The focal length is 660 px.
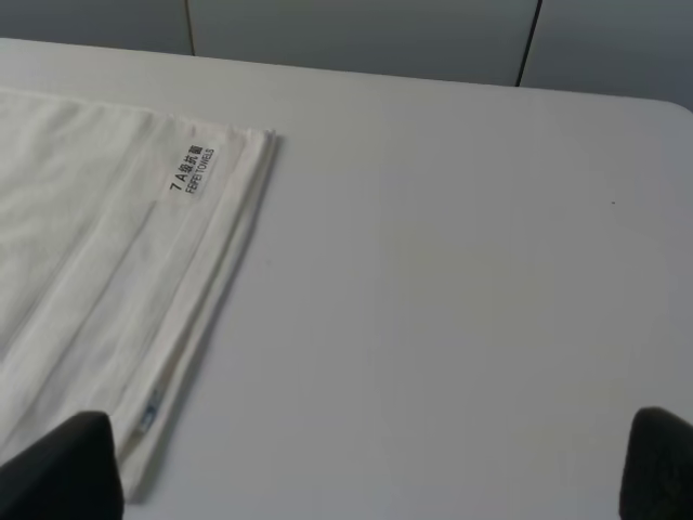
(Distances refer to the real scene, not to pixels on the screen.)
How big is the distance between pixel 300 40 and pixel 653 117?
373 millimetres

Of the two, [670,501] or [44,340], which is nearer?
[670,501]

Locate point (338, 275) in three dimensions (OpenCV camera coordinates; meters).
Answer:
(-0.007, 0.010, 0.471)

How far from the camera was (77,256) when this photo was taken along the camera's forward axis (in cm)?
46.8

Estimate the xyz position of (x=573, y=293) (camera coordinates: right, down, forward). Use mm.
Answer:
(160, 22, 473)

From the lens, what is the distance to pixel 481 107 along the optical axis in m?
0.612

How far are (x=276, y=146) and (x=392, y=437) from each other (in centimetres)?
27.5

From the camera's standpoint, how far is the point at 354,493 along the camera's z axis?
0.370 metres

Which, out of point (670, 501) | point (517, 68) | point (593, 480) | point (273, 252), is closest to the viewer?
point (670, 501)

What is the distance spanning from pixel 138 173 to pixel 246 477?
0.883 ft

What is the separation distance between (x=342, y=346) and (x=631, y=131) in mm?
354

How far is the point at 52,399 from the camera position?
1.293ft

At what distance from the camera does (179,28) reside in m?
0.733

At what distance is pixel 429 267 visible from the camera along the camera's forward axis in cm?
48.1

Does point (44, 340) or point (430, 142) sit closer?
point (44, 340)

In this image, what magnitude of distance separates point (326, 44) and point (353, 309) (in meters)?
0.395

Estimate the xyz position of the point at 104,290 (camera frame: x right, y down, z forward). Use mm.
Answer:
(-165, 20, 450)

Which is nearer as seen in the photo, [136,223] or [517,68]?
[136,223]

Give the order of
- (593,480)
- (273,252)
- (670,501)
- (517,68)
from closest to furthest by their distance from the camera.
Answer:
(670,501)
(593,480)
(273,252)
(517,68)

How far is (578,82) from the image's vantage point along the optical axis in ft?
2.455

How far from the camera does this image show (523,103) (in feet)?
2.037

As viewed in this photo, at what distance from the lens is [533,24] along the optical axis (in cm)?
70.3

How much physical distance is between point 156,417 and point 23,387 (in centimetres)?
8.4
